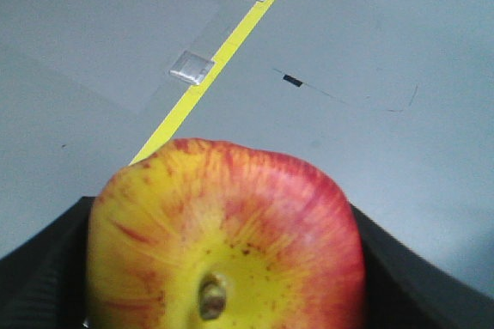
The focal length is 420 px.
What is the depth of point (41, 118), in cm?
134.8
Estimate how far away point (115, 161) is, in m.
1.261
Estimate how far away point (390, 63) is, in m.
1.420
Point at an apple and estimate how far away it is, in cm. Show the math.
Location: (225, 242)
Endpoints: (88, 240), (360, 240)
Size in the image = 360 - 88 = 272 px
Real size ≈ 6.1 cm
Distance = focal length * real size / size in the image = 420 * 6.1 / 272 = 9.4 cm
